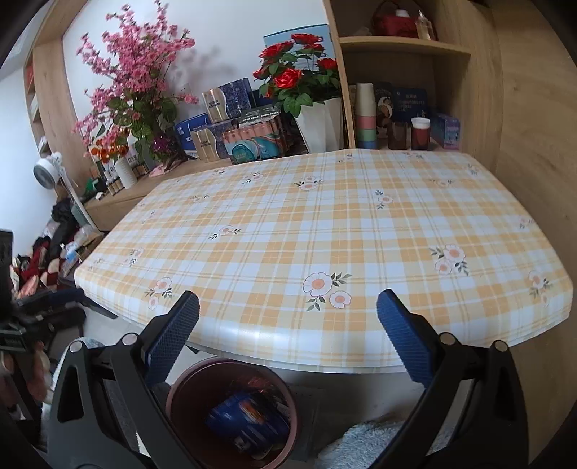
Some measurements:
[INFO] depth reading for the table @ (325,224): 15.0 inches
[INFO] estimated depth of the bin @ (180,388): 12.7 inches
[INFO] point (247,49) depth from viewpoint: 29.6 inches
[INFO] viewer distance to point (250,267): 13.2 inches
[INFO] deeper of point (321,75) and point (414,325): point (321,75)
